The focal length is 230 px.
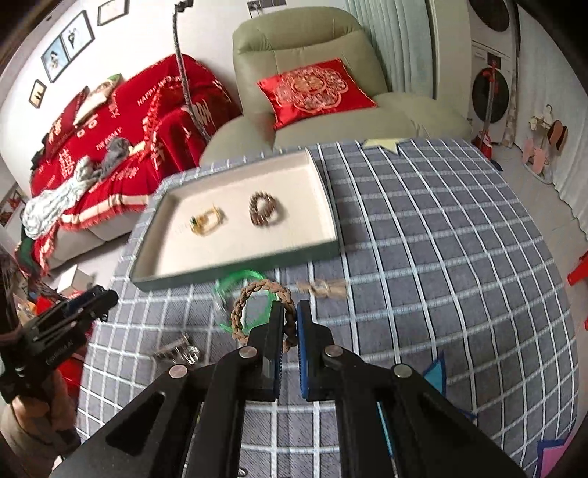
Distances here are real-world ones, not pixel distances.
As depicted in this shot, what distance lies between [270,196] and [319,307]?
0.598 feet

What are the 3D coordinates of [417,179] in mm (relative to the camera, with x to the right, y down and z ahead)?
(208, -115, 309)

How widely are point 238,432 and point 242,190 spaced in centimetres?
37.2

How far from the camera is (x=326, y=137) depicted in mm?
624

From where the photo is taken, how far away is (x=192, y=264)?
0.300m

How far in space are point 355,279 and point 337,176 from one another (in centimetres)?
19.0

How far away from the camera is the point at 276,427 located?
0.161 m

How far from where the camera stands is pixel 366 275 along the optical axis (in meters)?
0.236

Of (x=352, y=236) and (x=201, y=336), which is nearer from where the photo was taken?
(x=201, y=336)

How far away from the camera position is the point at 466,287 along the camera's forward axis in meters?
0.194

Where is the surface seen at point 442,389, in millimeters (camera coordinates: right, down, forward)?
(144, 129, 144)

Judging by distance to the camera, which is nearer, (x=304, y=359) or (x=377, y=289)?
(x=304, y=359)

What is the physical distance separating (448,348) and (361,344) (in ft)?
0.304

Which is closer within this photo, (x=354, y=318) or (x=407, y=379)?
(x=407, y=379)

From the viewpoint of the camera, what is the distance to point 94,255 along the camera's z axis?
135.1 cm

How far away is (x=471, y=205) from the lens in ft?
0.835

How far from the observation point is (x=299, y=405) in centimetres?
17.2
